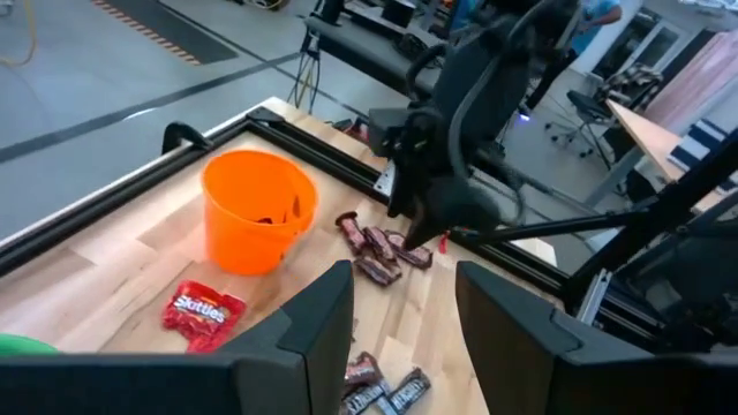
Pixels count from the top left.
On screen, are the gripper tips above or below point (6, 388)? above
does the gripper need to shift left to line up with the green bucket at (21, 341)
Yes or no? yes
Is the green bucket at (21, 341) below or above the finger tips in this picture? below
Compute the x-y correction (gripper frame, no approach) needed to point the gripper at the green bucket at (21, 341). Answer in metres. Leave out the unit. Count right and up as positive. [-0.238, -0.106]
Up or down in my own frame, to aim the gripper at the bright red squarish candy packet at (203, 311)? down
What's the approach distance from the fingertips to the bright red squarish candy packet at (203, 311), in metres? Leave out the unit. 0.266
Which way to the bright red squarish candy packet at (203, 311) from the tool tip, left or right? left
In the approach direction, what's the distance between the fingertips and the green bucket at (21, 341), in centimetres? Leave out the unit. 9.9
